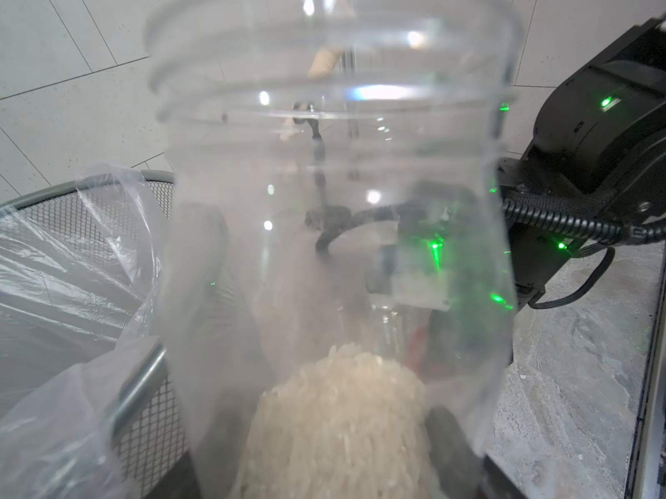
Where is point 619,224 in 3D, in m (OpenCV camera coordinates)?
(0.162, -0.013, 0.157)

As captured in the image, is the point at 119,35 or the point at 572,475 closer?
the point at 572,475

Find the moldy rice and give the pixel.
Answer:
(340, 423)

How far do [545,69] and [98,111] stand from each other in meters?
0.78

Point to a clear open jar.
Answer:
(335, 193)

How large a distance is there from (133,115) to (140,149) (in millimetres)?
51

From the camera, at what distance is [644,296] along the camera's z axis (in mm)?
392

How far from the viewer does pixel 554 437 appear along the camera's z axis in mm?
288

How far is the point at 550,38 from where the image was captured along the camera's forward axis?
0.50m

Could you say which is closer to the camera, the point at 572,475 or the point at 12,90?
the point at 572,475

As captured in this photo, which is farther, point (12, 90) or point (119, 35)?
point (119, 35)

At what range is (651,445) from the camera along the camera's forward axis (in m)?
0.27

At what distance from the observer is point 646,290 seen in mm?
397

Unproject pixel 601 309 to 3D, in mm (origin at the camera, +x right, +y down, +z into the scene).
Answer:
(376, 79, 384)

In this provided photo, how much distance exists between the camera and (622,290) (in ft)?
1.31

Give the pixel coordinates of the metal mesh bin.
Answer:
(55,190)

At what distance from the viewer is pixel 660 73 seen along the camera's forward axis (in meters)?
0.14

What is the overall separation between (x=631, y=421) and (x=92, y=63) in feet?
2.70

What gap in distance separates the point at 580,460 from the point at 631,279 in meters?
0.29

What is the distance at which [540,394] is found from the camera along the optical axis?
317 mm
